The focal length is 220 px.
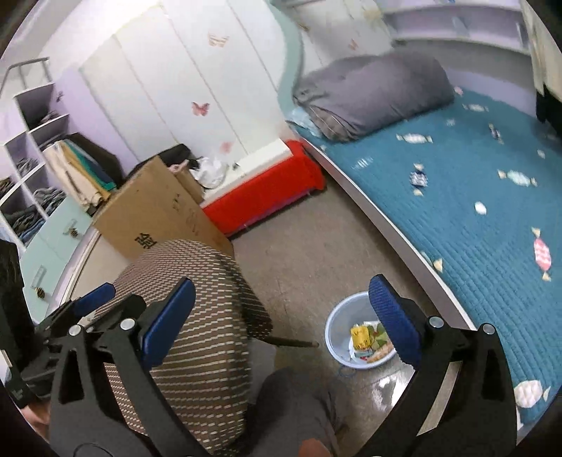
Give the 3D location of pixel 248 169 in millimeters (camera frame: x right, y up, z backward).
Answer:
(-214, 301, -1368)

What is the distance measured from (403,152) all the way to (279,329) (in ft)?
3.179

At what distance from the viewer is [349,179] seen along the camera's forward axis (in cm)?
84.3

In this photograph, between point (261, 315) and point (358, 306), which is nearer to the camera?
point (261, 315)

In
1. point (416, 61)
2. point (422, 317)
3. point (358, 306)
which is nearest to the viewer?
point (422, 317)

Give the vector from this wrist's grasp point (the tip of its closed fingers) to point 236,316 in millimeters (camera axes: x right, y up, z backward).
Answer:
(-63, -99, -139)

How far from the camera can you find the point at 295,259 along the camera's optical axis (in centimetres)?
120.9

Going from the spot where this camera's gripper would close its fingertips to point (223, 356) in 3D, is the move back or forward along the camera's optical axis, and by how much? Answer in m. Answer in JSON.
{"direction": "forward", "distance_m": 0.087}

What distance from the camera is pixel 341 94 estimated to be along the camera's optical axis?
90.0 centimetres

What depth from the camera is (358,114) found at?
88.0 cm

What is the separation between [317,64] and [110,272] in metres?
1.880

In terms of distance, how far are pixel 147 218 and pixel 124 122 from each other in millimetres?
905

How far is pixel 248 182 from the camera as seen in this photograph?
134.4 centimetres

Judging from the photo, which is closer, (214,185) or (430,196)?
(430,196)

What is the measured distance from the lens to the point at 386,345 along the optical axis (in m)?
0.642

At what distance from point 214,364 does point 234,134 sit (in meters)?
1.511

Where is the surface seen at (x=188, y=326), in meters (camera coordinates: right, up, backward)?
(-0.141, -0.165, -0.273)

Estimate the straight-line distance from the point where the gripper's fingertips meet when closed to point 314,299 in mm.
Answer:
939

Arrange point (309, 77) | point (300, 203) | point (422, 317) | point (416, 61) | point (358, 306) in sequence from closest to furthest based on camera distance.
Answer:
point (422, 317) < point (358, 306) < point (416, 61) < point (309, 77) < point (300, 203)

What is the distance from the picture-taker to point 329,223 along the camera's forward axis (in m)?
1.283

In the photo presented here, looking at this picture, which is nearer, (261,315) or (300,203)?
(261,315)

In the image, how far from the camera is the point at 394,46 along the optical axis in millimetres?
1208

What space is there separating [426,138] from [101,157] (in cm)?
189.5

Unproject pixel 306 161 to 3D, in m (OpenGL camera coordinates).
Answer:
(0.154, 0.347, -1.331)

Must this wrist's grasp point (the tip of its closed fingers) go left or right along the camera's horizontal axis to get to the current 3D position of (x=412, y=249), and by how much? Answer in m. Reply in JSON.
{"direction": "right", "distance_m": 0.357}

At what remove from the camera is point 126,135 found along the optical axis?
4.036 feet

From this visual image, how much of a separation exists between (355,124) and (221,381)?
1.026 meters
